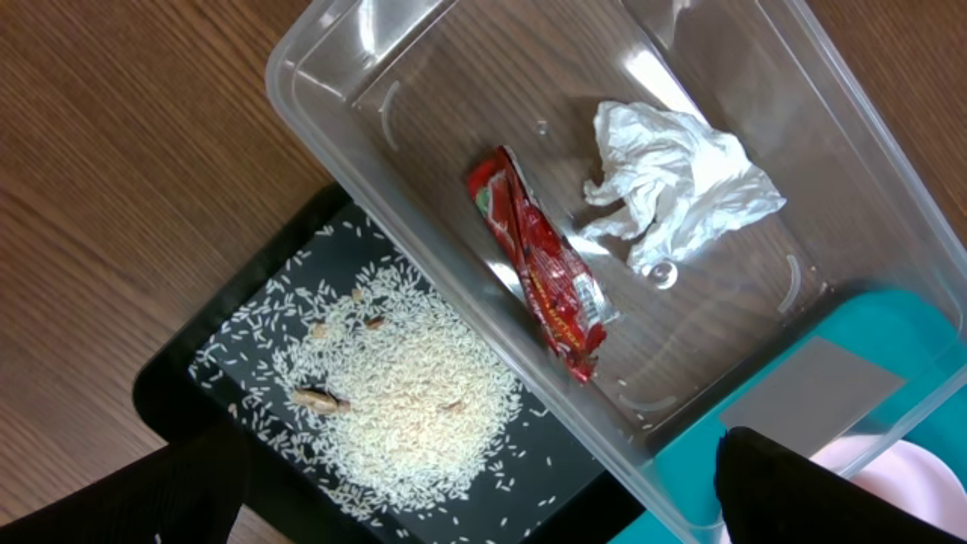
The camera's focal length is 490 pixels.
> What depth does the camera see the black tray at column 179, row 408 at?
29.5 centimeters
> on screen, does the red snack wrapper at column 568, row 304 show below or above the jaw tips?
above
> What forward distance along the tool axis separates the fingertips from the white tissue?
16.9 centimeters
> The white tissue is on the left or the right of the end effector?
right
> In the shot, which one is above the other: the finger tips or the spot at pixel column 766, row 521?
the finger tips
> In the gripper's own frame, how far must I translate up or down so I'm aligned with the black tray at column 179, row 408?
down: 13.1 centimeters
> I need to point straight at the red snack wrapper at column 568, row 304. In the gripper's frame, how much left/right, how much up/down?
right: 4.8 centimeters; down: 6.9 centimeters
